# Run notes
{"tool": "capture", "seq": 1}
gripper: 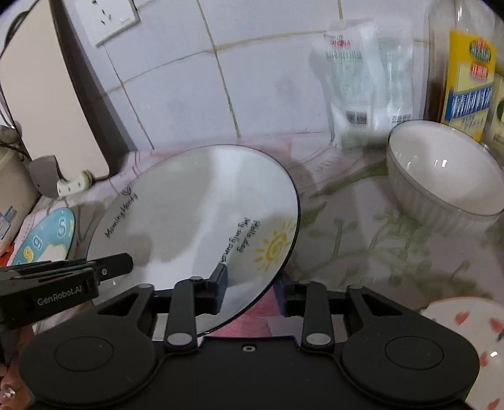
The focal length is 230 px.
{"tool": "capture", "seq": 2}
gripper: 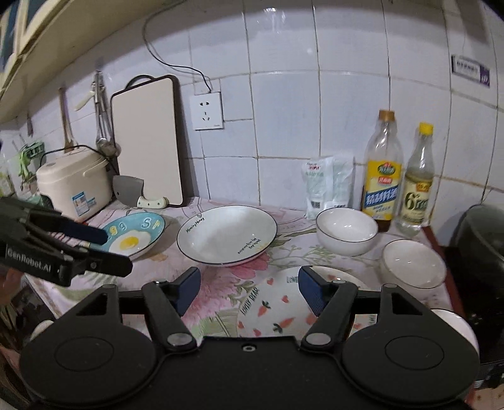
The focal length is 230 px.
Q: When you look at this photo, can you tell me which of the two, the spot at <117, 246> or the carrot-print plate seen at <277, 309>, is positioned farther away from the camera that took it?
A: spot at <117, 246>
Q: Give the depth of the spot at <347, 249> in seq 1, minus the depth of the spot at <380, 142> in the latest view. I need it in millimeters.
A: -222
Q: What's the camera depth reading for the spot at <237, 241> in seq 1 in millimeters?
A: 178
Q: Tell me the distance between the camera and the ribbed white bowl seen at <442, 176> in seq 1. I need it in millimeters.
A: 166
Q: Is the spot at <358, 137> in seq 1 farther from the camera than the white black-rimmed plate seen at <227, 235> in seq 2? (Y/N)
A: N
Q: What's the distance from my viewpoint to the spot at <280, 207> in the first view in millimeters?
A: 168
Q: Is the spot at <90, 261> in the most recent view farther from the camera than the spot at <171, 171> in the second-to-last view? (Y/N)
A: N
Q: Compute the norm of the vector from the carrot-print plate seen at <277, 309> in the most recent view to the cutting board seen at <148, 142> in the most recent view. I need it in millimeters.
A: 548
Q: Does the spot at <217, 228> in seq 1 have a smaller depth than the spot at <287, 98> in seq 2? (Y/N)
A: Y
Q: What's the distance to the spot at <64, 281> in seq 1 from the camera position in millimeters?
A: 99
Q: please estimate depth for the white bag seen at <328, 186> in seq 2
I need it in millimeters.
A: 485
